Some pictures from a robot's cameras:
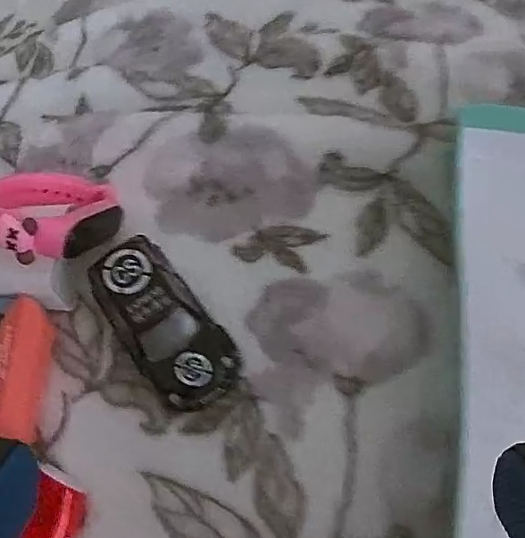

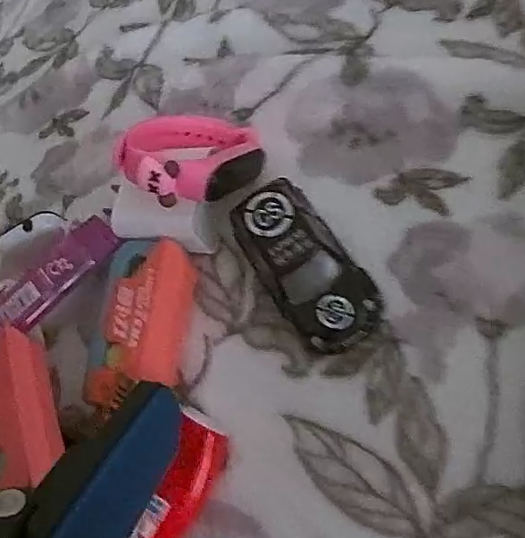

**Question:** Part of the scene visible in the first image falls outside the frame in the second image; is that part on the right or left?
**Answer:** right

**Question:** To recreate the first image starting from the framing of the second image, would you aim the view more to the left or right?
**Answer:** right

